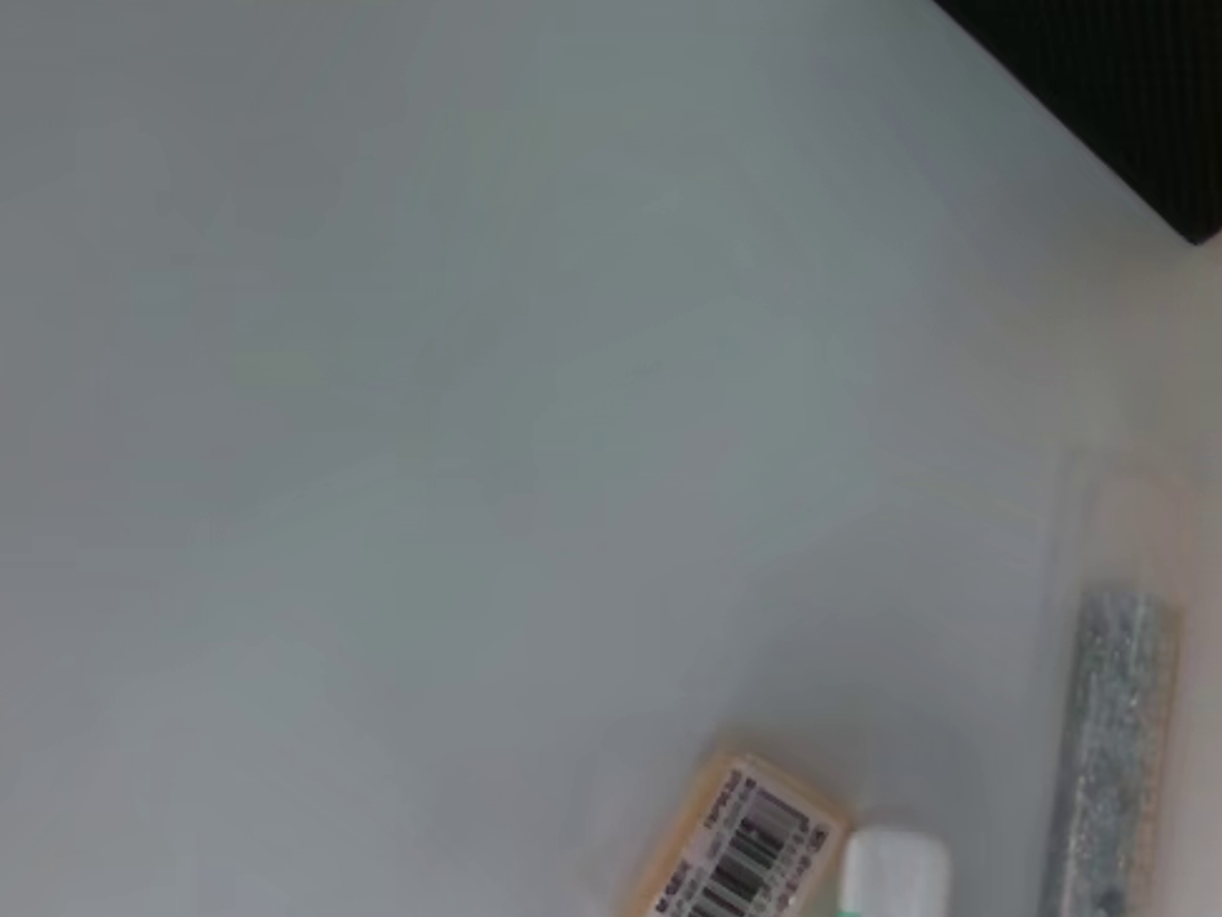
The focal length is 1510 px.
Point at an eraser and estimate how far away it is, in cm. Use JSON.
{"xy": [737, 888], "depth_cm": 21.1}
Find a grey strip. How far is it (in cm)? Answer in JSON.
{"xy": [1108, 795], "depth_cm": 21.9}
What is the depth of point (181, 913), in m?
0.23
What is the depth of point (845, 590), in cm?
23.2
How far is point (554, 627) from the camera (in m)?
0.23
